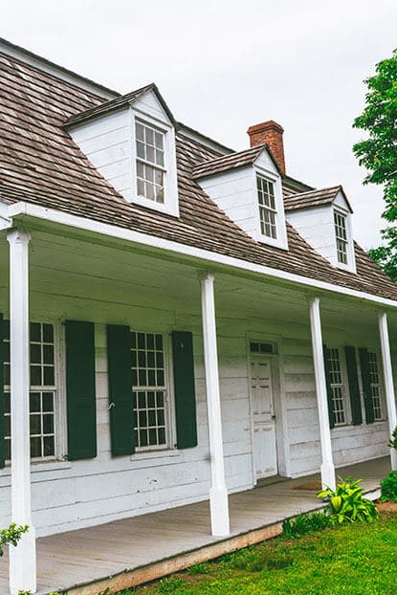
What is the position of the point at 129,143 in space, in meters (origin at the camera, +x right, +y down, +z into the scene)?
(-0.83, -1.86, 8.40)

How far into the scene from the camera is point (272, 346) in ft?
41.3

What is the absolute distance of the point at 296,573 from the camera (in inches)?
257

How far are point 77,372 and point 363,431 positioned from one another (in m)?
9.34

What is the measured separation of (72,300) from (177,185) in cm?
246

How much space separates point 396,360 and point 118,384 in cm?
1106

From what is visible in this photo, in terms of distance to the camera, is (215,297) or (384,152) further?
(384,152)

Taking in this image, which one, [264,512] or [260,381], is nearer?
[264,512]

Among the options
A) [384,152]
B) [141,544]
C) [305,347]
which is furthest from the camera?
[384,152]

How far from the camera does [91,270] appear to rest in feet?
25.4

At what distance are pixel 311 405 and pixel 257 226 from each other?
4.46 metres

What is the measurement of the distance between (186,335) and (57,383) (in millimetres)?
2529

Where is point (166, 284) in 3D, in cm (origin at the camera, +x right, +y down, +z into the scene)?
(-39, -16, 879)

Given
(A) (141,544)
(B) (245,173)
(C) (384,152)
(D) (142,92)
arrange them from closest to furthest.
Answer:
(A) (141,544), (D) (142,92), (B) (245,173), (C) (384,152)

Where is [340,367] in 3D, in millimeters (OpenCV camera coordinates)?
(2990, 1478, 15103)

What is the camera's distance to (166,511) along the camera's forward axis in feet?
30.0

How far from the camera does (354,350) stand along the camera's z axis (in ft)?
51.0

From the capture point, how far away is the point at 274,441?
12.4m

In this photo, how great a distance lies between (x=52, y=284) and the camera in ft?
26.0

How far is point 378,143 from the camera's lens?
59.1ft

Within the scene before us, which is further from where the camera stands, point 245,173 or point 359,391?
point 359,391

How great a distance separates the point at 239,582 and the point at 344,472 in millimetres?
7400

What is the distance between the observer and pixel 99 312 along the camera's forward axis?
28.2 feet
